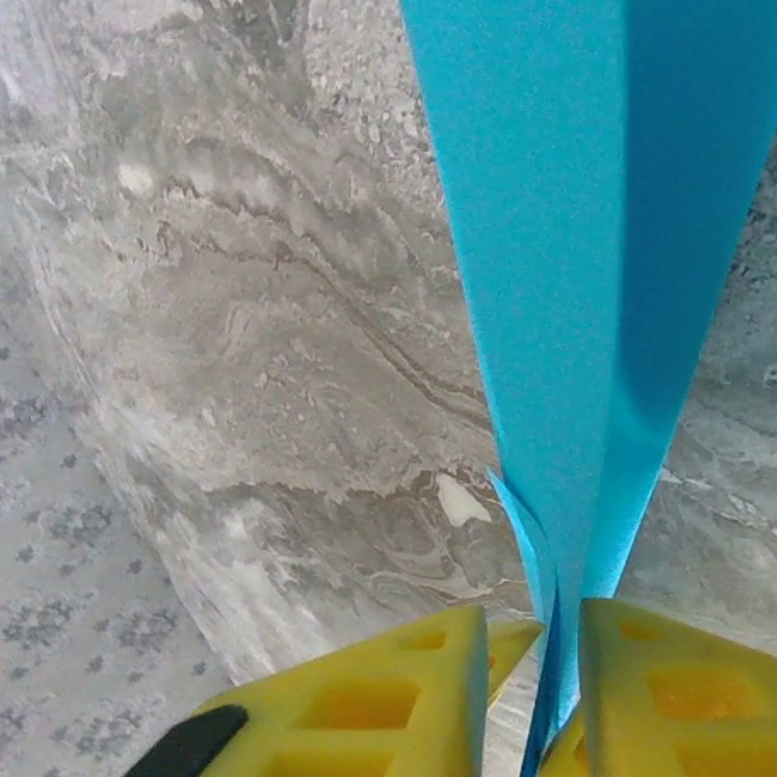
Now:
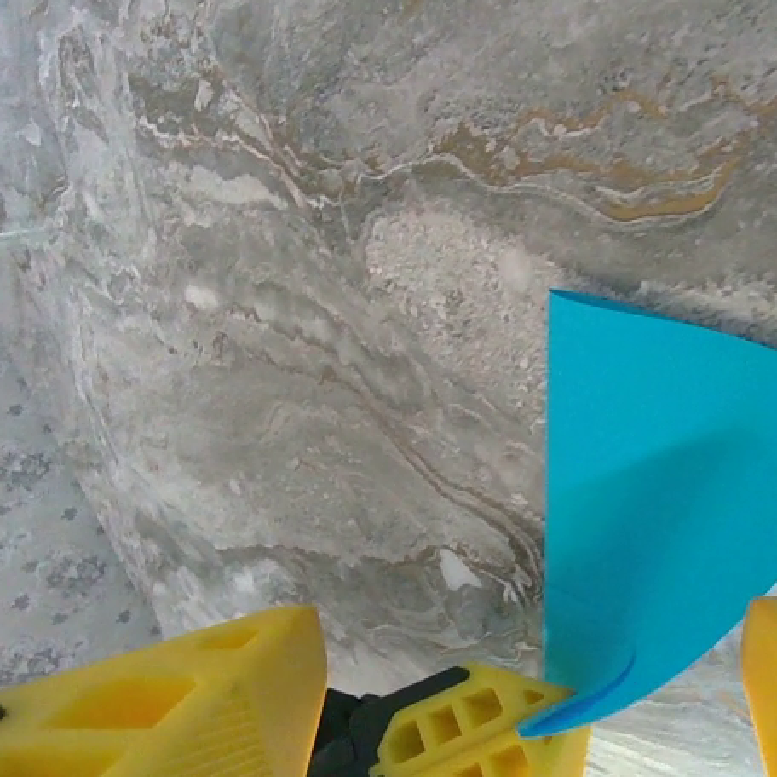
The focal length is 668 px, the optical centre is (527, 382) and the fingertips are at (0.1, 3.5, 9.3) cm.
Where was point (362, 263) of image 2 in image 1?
[301, 75]
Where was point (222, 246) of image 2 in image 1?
[143, 99]
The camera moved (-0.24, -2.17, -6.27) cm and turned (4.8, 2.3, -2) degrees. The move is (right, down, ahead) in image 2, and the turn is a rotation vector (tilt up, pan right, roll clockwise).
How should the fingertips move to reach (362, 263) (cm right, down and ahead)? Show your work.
In image 1: (301, 75)
Lens distortion: small
With the camera's turn undone = (301, 75) rotated by (-4.8, -2.3, 2) degrees = (289, 129)
Disparity in y = 129 - 263 = -134 px
Pixels from centre = 129 - 382 = -253 px
Depth = (focal length * move down - pixels from centre * move ahead) / disparity = (668 * (-2.17) - (-253) * (-6.27)) / (-134) = (-1449.56 - 1586.31) / (-134) = -3035.87 / (-134) = 22.7 cm
Right of the camera = (x - centre x) * depth / focal length = (362 - 527) * 22.7 / 668 = -5.6 cm
Down from the camera = (y - centre y) * depth / focal length = (263 - 382) * 22.7 / 668 = -4.0 cm
From the fingertips = (right, down, depth) - fingertips = (-5.6, -4.0, 22.7) - (0.1, 3.5, 9.3) = (-5.7, -7.5, 13.4) cm
Between the fingers? no
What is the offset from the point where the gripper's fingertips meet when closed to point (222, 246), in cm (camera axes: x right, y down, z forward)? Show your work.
In image 1: (143, 99)
Lens distortion: small
With the camera's turn undone = (143, 99) rotated by (-4.8, -2.3, 2) degrees = (129, 144)
Disparity in y = 144 - 246 = -102 px
Pixels from centre = 144 - 382 = -238 px
Depth = (focal length * move down - pixels from centre * move ahead) / disparity = (668 * (-2.17) - (-238) * (-6.27)) / (-102) = (-1449.56 - 1492.26) / (-102) = -2941.82 / (-102) = 28.8 cm
Right of the camera ≈ -13.3 cm
Down from the camera ≈ -5.9 cm
From the fingertips = (right, down, depth) - fingertips = (-13.3, -5.9, 28.8) - (0.1, 3.5, 9.3) = (-13.4, -9.4, 19.5) cm
Between the fingers? no
